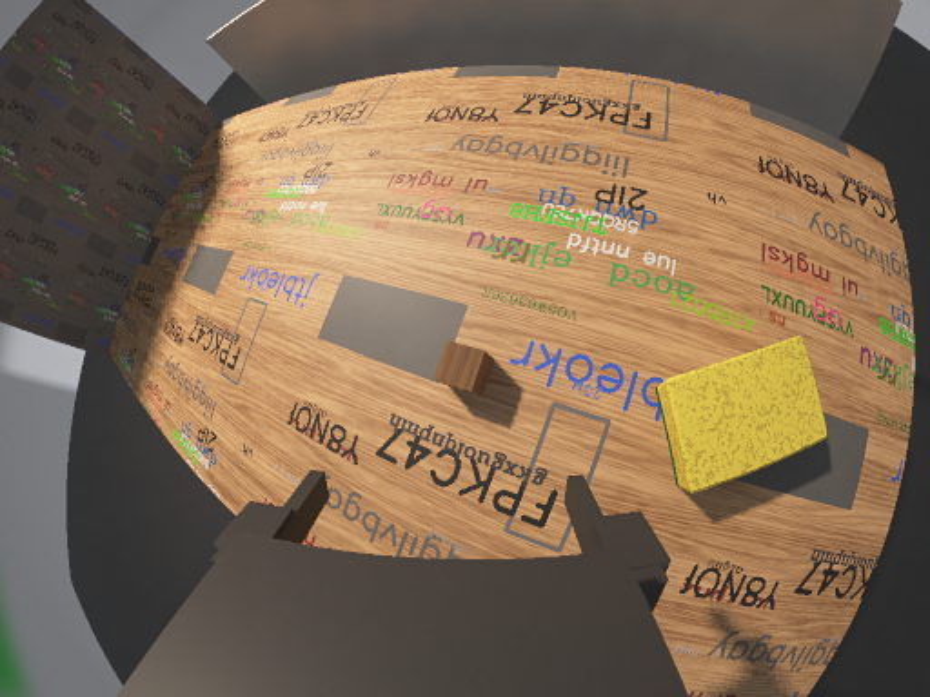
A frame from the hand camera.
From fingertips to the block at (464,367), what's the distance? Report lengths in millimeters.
131 millimeters
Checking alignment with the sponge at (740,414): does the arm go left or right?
right
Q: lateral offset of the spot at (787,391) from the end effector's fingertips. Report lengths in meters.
right by 0.207 meters
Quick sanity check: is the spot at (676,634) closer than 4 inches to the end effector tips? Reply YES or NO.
NO
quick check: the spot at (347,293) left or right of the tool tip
left
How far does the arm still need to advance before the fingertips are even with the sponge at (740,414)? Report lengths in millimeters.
62 millimeters
